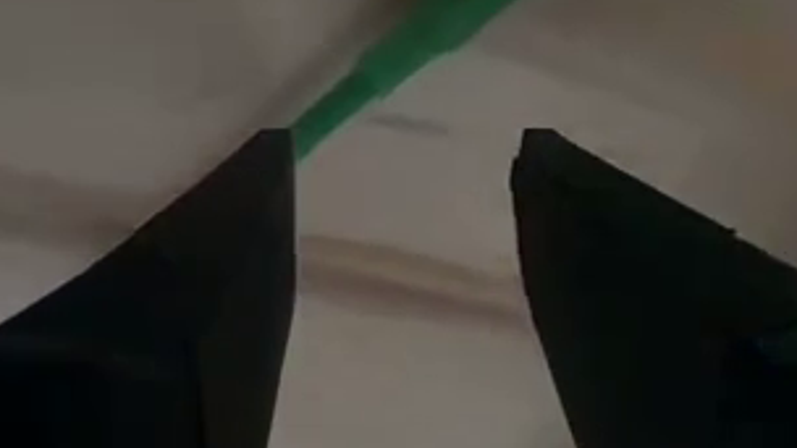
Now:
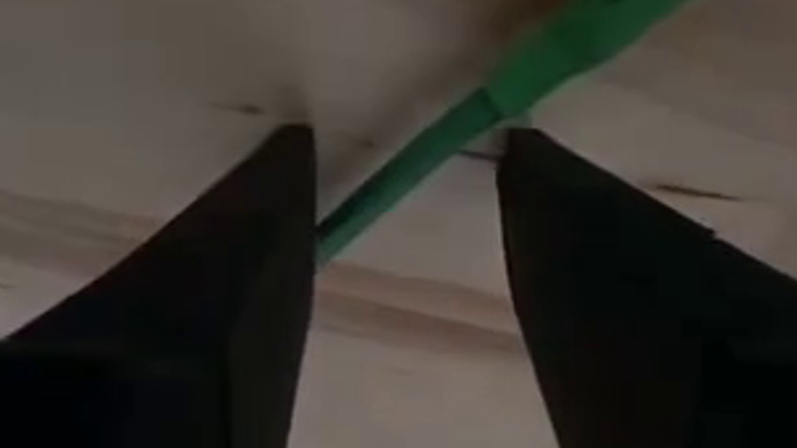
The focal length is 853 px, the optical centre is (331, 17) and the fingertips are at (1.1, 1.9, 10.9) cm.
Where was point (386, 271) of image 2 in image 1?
[351, 239]
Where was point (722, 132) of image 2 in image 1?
[601, 92]
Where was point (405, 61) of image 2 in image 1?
[317, 33]
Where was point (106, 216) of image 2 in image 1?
[77, 189]
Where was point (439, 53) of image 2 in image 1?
[340, 28]
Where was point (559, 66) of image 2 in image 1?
[418, 52]
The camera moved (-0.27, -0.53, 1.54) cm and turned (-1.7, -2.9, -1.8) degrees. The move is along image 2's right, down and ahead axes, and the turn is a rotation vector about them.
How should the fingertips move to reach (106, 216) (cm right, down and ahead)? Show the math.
In image 1: (77, 189)
Lens distortion: small
Without the rotation = (77, 189) rotated by (1.7, 2.9, 1.8) degrees = (120, 153)
Parallax in y = 153 − 216 = -63 px
Pixels from centre = 153 − 17 = 136 px
Depth = (focal length × move down − pixels from centre × move ahead) ÷ parallax = (853 × (-0.53) − 136 × 1.54) ÷ (-63) = (-452.09 − 209.44) ÷ (-63) = -661.53 ÷ (-63) = 10.5 cm
Right of the camera = (x − centre x) × depth ÷ focal length = (106 − 331) × 10.5 ÷ 853 = -2.8 cm
Down from the camera = (y − centre y) × depth ÷ focal length = (216 − 17) × 10.5 ÷ 853 = 2.4 cm
Offset = (right, down, depth) − fingertips = (-2.8, 2.4, 10.5) − (1.1, 1.9, 10.9) = (-3.9, 0.5, -0.4) cm
Would the fingertips close on that exact spot? maybe
